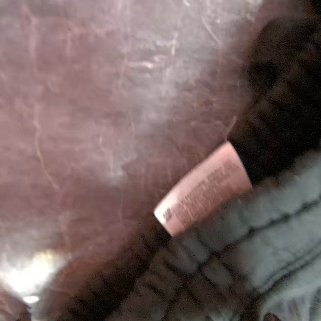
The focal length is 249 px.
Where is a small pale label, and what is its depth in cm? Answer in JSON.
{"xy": [203, 188], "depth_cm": 9.2}
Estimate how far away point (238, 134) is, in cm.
9.6
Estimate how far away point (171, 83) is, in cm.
8.6
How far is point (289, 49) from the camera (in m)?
0.092
